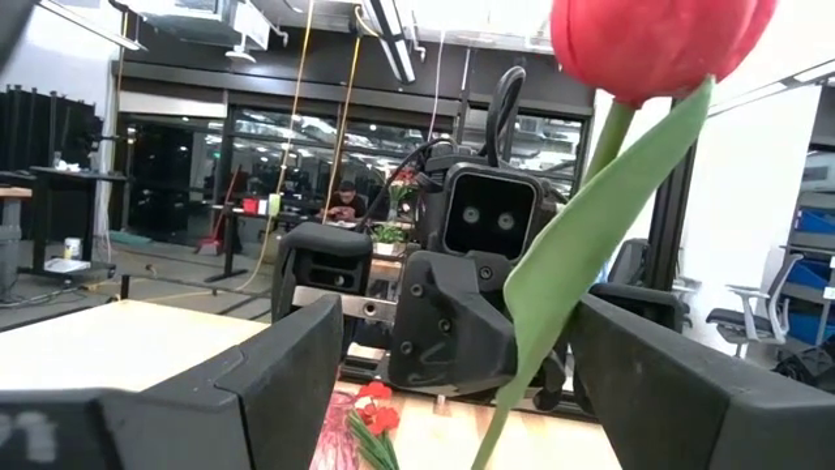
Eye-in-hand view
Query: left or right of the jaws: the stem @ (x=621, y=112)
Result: right
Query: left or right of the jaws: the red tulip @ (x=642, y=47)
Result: right
